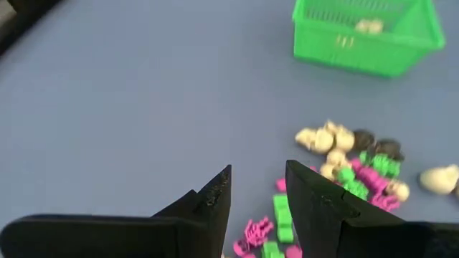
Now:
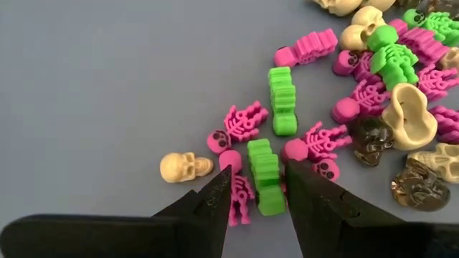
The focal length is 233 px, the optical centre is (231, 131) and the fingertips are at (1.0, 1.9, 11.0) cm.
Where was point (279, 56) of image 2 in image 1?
[279, 185]
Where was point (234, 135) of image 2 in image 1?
[252, 243]
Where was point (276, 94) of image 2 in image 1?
[279, 214]
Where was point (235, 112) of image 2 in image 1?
[252, 224]
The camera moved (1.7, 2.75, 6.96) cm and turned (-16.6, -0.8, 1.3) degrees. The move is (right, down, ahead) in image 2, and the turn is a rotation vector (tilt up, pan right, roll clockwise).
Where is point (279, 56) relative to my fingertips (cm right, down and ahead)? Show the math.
Match in image 1: (279, 185)
Lens distortion: small
With the camera's turn undone = (279, 185) rotated by (16.6, 0.8, -1.3) degrees = (282, 115)
Parallax in y = 115 - 56 = 59 px
Pixels from centre = 115 - 131 = -16 px
Depth = (focal length * move down - pixels from centre * move ahead) / parallax = (233 * 2.75 - (-16) * 6.96) / 59 = (640.75 - (-111.36)) / 59 = 752.11 / 59 = 12.7 cm
Right of the camera = (x - centre x) * depth / focal length = (279 - 231) * 12.7 / 233 = 2.6 cm
Down from the camera = (y - centre y) * depth / focal length = (56 - 131) * 12.7 / 233 = -4.1 cm
From the fingertips = (right, down, depth) - fingertips = (2.6, -4.1, 12.7) - (1.0, 1.9, 11.0) = (1.6, -6.0, 1.7) cm
Between the fingers? no
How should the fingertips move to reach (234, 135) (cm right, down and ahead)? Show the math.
Match in image 1: (252, 243)
Lens distortion: small
With the camera's turn undone = (252, 243) rotated by (16.6, 0.8, -1.3) degrees = (255, 168)
Parallax in y = 168 - 135 = 33 px
Pixels from centre = 168 - 131 = 37 px
Depth = (focal length * move down - pixels from centre * move ahead) / parallax = (233 * 2.75 - 37 * 6.96) / 33 = (640.75 - 257.52) / 33 = 383.23 / 33 = 11.6 cm
Right of the camera = (x - centre x) * depth / focal length = (234 - 231) * 11.6 / 233 = 0.1 cm
Down from the camera = (y - centre y) * depth / focal length = (135 - 131) * 11.6 / 233 = 0.2 cm
From the fingertips = (right, down, depth) - fingertips = (0.1, 0.2, 11.6) - (1.0, 1.9, 11.0) = (-0.9, -1.7, 0.6) cm
Between the fingers? maybe
